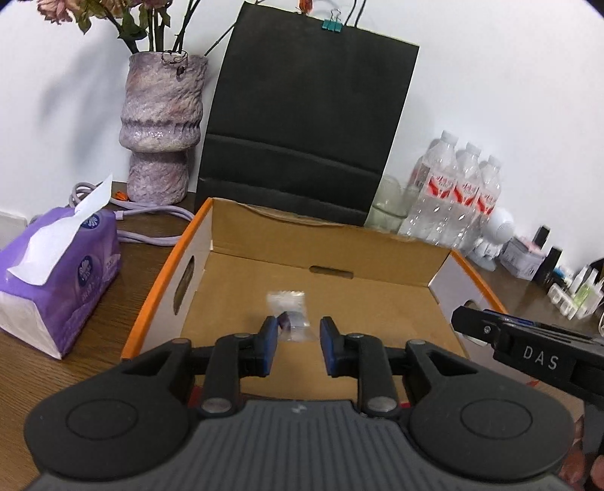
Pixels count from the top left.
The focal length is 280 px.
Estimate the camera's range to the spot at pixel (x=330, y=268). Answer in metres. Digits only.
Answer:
0.365
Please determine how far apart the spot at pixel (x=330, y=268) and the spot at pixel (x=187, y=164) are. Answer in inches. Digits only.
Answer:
11.4
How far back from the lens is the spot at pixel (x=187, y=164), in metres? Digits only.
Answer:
0.428
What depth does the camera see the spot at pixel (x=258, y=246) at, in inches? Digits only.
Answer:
13.4
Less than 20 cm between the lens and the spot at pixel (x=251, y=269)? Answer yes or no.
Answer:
no
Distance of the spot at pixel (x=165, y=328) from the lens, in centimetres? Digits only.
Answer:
18.0
